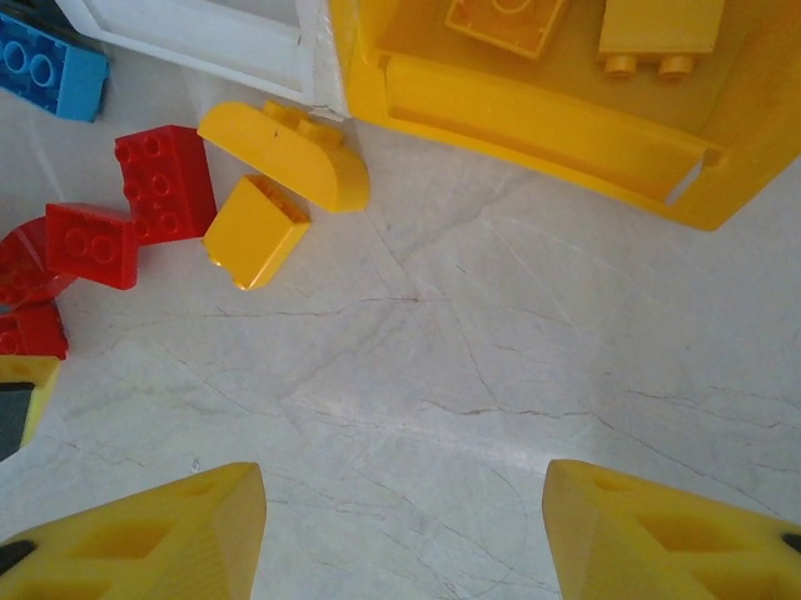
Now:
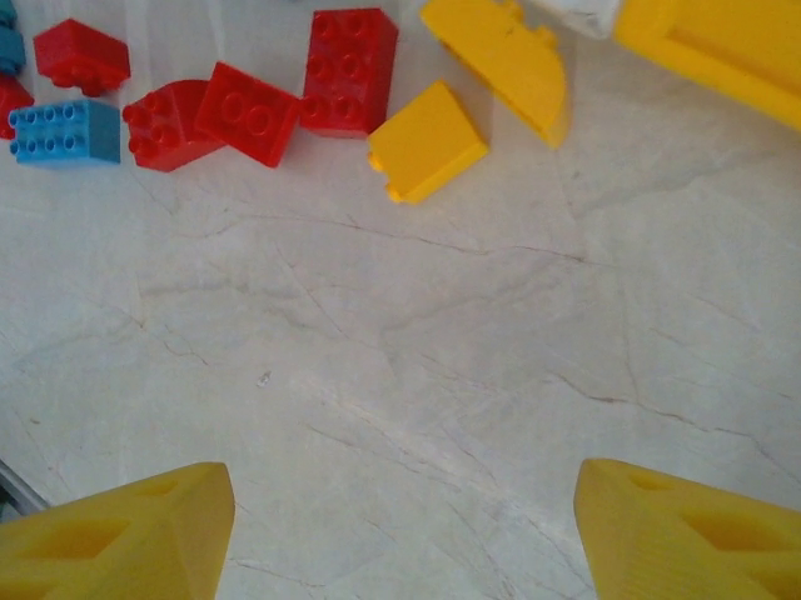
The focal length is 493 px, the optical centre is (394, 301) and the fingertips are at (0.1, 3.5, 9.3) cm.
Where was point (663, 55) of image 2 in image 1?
[400, 126]
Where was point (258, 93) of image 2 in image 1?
[92, 225]
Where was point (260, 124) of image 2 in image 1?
[104, 252]
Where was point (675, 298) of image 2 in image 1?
[500, 313]
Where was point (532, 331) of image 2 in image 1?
[397, 370]
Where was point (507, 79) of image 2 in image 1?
[287, 175]
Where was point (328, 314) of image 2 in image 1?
[228, 396]
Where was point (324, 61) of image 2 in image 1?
[138, 185]
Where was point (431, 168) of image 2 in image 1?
[261, 257]
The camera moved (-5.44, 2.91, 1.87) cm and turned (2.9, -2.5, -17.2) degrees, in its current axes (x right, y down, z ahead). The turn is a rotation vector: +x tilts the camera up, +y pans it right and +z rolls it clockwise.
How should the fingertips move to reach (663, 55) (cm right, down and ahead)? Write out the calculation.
Same point in image 1: (400, 126)
Lens distortion: small
Without the rotation = (400, 126) rotated by (-2.9, 2.5, 17.2) degrees = (468, 165)
Disparity in x = 468 - 663 = -195 px
Pixels from centre = 468 - 394 = 74 px
Depth = (focal length * move right - pixels from centre * move ahead) / disparity = (493 * (-5.44) - 74 * 1.87) / (-195) = (-2681.92 - 138.38) / (-195) = -2820.3 / (-195) = 14.5 cm
Right of the camera = (x - centre x) * depth / focal length = (663 - 394) * 14.5 / 493 = 7.9 cm
Down from the camera = (y - centre y) * depth / focal length = (55 - 301) * 14.5 / 493 = -7.2 cm
Offset = (right, down, depth) - fingertips = (7.9, -7.2, 14.5) - (0.1, 3.5, 9.3) = (7.8, -10.7, 5.2) cm
Between the fingers? no
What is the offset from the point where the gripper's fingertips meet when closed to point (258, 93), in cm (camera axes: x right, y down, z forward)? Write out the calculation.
Same point in image 1: (92, 225)
Lens distortion: small
Without the rotation = (92, 225) rotated by (-2.9, 2.5, 17.2) degrees = (154, 172)
Disparity in x = 154 - 258 = -104 px
Pixels from centre = 154 - 394 = -240 px
Depth = (focal length * move right - pixels from centre * move ahead) / disparity = (493 * (-5.44) - (-240) * 1.87) / (-104) = (-2681.92 - (-448.8)) / (-104) = -2233.12 / (-104) = 21.5 cm
Right of the camera = (x - centre x) * depth / focal length = (258 - 394) * 21.5 / 493 = -5.9 cm
Down from the camera = (y - centre y) * depth / focal length = (93 - 301) * 21.5 / 493 = -9.1 cm
Offset = (right, down, depth) - fingertips = (-5.9, -9.1, 21.5) - (0.1, 3.5, 9.3) = (-6.0, -12.6, 12.2) cm
Between the fingers? no
